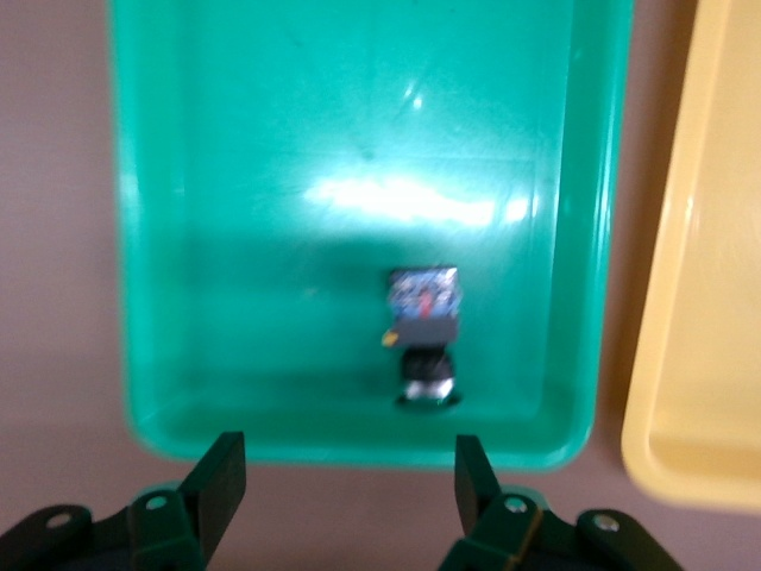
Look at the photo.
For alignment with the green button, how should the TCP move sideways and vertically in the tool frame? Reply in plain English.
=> 3.3 centimeters to the right and 2.8 centimeters up, then it's aligned.
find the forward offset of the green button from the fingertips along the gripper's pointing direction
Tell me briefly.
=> 7.4 centimeters.
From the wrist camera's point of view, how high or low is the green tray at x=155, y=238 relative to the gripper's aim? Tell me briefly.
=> A correction of 7.6 centimeters up.
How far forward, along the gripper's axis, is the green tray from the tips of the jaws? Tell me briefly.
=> Roughly 9.1 centimeters ahead of the tips.
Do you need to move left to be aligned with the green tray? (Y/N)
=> Y.
